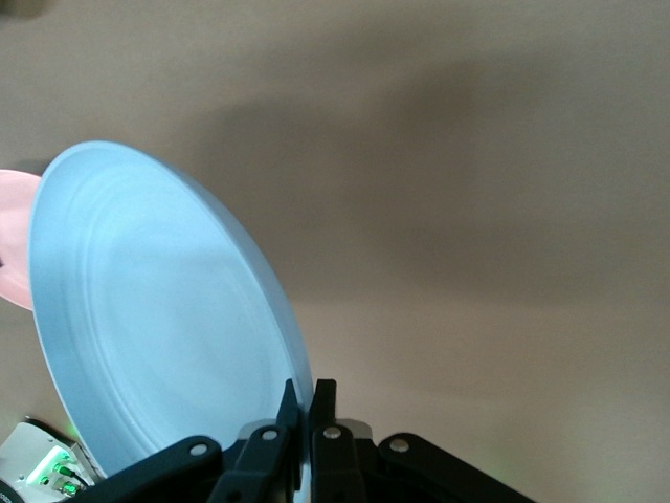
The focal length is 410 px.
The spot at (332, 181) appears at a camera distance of 36cm.
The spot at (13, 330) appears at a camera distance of 70cm.
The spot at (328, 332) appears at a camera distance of 46cm.
